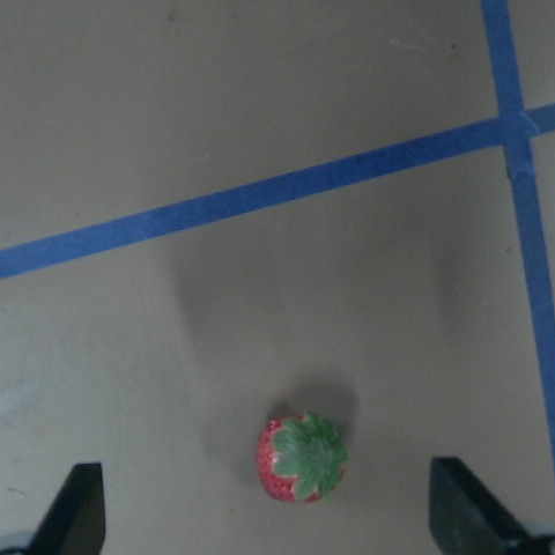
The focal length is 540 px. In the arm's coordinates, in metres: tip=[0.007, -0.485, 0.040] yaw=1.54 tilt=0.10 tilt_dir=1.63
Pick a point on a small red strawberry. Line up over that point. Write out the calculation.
Small red strawberry: pixel (302, 451)
Going straight down, the gripper lands at: (243, 417)
Offset right in the image ~ 0.017 m
Offset up in the image ~ -0.003 m
Image right, in the arm's axes = (cos(yaw), sin(yaw)) = (cos(1.54), sin(1.54)) = (0.031, 1.000)
Image up, in the arm's axes = (-sin(yaw), cos(yaw)) = (-1.000, 0.031)
Move = offset right * image right + offset up * image up = 0.017 * (0.031, 1.000) + (-0.003) * (-1.000, 0.031) = (0.004, 0.017) m
New position = tip + move = (0.007, -0.485) + (0.004, 0.017) = (0.011, -0.468) m
Length of the move = sqrt(0.004**2 + 0.017**2) = 0.017 m
Lined up to begin with (within 0.02 m)? 0.017 < 0.02, so yes
